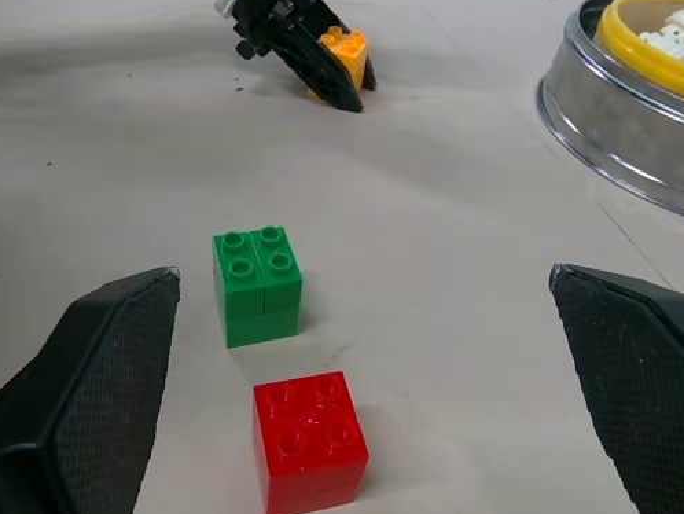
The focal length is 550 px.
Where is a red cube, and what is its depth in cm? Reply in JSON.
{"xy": [311, 448], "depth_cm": 16.2}
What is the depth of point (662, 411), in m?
0.070
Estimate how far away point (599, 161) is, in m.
0.345
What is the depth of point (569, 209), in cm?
31.2
